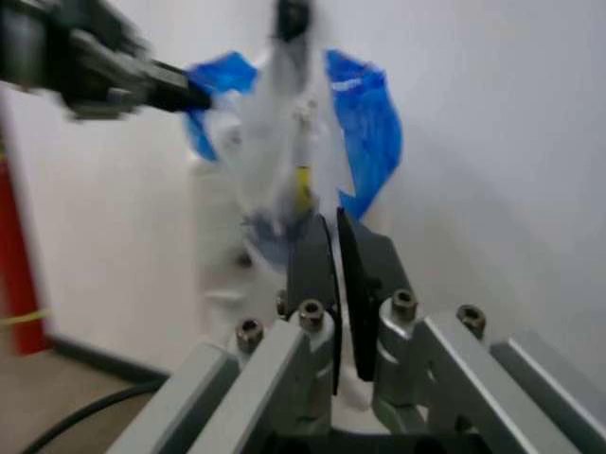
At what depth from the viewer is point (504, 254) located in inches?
16.62

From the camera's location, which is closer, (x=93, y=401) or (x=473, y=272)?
(x=473, y=272)

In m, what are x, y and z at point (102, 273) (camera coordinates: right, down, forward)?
(-0.458, 0.077, 0.706)

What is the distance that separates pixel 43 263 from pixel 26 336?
21.5cm

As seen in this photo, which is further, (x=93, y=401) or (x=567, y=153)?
(x=93, y=401)

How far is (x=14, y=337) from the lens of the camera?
856 mm

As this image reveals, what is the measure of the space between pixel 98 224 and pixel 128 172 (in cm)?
13.9

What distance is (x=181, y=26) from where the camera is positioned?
1.713 ft

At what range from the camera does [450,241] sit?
1.451 ft

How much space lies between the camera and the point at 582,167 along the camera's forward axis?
1.230 feet

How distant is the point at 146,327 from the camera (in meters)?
0.69

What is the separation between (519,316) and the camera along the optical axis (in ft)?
1.41

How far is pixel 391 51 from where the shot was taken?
42.2 centimetres

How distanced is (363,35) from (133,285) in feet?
1.96

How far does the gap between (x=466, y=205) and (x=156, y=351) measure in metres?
0.66

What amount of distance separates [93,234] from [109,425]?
320 mm

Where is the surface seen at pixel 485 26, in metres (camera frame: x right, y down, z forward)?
(0.233, -0.191, 0.381)

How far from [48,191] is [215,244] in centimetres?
51.2

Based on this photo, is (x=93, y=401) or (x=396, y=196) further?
(x=93, y=401)

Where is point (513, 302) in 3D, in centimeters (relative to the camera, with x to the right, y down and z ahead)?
(30.2, 7.7, 42.9)

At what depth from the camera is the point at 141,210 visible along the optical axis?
0.63 meters
